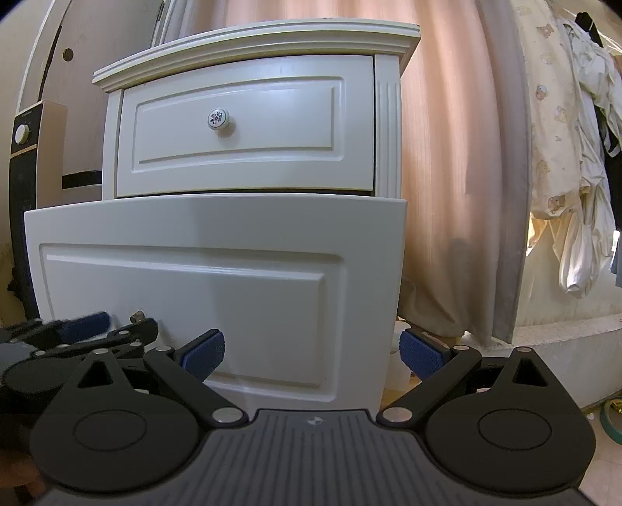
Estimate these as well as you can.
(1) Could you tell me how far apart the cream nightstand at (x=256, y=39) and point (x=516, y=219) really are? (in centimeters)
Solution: ~84.2 cm
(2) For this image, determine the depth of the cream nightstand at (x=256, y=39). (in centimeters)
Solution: 29.1 cm.
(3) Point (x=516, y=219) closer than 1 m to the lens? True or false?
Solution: true
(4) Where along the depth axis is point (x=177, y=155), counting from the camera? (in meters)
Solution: 0.363 m, roughly.
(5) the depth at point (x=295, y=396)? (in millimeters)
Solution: Maybe 191 mm.
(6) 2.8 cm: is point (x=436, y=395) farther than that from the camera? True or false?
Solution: true
